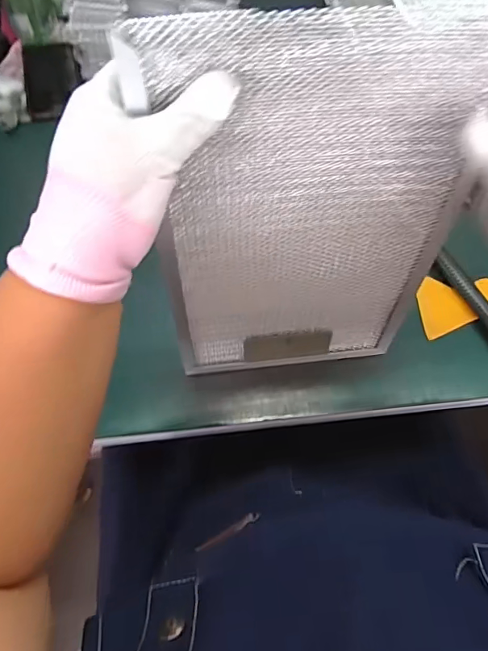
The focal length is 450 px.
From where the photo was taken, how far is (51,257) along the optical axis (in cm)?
21.1

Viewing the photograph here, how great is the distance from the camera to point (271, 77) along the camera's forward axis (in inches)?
8.52

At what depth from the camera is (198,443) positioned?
55.0 cm

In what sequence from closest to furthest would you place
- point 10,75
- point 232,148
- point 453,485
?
point 232,148
point 453,485
point 10,75

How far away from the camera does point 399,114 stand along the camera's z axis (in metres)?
0.24

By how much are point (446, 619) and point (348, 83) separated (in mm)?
260

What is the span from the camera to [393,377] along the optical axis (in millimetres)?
483

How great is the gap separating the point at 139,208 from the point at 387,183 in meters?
0.16

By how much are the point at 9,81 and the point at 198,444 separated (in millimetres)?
599

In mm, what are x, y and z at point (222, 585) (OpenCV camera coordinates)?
(-11, 133, 250)

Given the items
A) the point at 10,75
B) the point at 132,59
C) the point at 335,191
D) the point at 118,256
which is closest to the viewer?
the point at 132,59

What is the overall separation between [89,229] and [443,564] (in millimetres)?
249

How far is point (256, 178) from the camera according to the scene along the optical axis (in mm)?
272

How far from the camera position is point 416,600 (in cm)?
23.2

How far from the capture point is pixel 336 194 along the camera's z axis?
29.0cm

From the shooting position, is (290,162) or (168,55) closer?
(168,55)

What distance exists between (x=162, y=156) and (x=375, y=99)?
12.1 cm

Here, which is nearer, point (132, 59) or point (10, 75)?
point (132, 59)

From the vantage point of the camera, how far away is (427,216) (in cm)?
30.7

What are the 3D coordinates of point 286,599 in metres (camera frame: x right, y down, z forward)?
(0.022, 0.141, 0.254)

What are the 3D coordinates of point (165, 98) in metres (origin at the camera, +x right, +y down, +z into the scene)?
(-0.039, -0.113, 0.213)

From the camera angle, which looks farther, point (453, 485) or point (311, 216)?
point (453, 485)

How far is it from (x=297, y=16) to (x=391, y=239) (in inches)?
6.98
